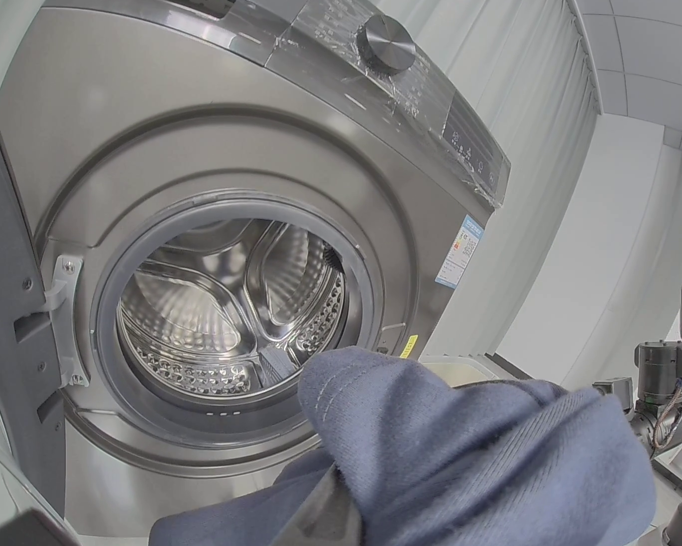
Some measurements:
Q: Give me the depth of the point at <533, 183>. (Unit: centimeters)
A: 141.6
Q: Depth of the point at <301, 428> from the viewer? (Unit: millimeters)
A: 362
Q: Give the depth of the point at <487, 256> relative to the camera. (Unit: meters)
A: 1.461
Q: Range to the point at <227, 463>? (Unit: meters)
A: 0.312
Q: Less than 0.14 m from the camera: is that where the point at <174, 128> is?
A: no
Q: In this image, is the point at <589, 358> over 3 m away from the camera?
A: no
